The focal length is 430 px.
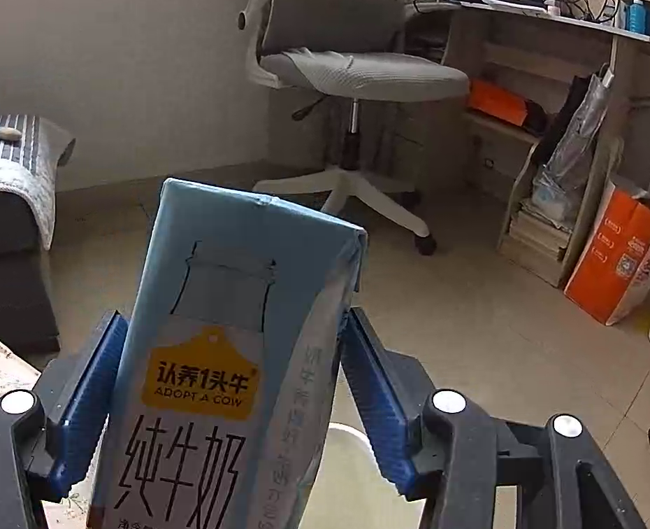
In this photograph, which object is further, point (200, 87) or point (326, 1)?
point (200, 87)

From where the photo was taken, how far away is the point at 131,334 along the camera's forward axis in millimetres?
91

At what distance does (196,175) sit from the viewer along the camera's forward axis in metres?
1.36

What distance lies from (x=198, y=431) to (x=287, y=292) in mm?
38

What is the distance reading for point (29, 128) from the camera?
2.449 ft

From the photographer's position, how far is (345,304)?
102mm

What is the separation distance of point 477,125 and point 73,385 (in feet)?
5.22

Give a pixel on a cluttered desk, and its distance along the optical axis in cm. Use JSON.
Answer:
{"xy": [557, 33], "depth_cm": 113.4}

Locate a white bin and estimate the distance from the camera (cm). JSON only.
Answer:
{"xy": [362, 496], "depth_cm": 38.7}

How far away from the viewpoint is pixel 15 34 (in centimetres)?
81.3

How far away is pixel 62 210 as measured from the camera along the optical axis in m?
1.15

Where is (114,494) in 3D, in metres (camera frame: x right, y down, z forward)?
(-0.047, 0.058, 0.085)

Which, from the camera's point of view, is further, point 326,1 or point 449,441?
point 326,1

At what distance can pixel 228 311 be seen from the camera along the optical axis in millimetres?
94

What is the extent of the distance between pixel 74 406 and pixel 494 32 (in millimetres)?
1669

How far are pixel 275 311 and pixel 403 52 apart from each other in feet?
4.73

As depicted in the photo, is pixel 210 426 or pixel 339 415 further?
pixel 339 415

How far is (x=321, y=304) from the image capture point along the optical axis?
0.325 ft

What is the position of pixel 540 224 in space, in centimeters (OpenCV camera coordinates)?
(62.9, -9.5, 113.3)
